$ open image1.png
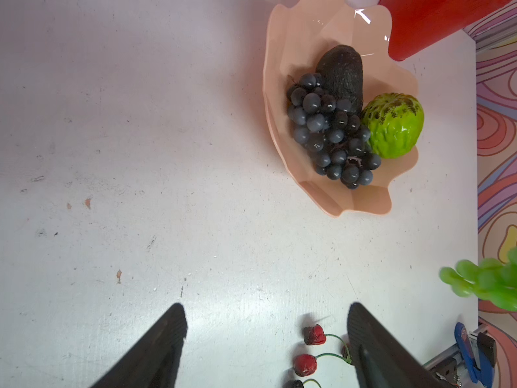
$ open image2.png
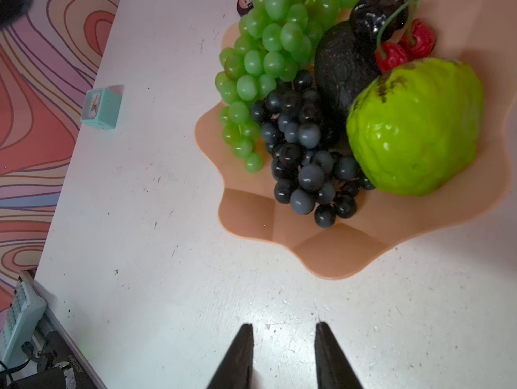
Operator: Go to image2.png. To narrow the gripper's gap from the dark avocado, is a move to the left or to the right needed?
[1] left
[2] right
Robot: [2]
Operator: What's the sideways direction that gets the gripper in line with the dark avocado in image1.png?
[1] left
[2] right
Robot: [2]
